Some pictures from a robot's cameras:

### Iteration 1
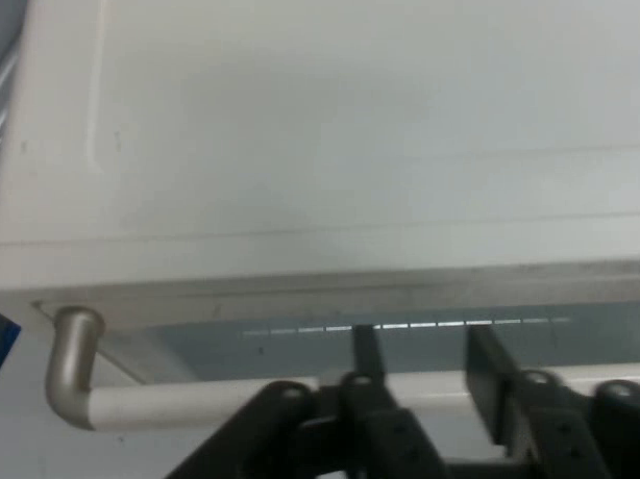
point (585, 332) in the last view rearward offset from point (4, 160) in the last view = 24.6 cm.

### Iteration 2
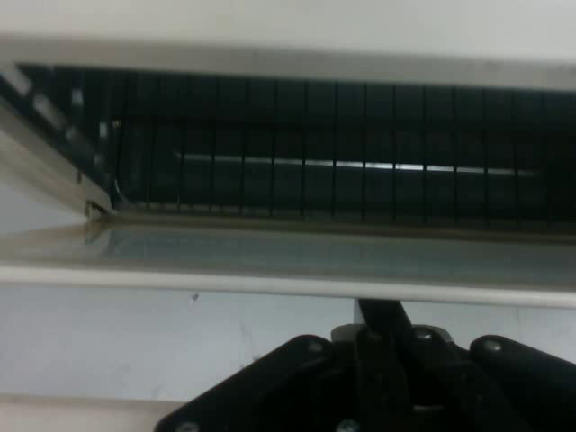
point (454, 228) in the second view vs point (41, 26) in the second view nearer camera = Point (41, 26) in the second view.
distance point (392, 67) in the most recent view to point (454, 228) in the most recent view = 29.2 cm.
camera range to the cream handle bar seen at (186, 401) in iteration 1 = 26.3 cm.
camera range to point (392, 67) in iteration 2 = 16.6 cm.
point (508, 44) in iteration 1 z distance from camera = 31.0 cm.
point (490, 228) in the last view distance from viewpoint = 43.5 cm.
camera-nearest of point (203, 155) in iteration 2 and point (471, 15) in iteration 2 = Point (471, 15) in iteration 2.
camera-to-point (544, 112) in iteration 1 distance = 29.5 cm.
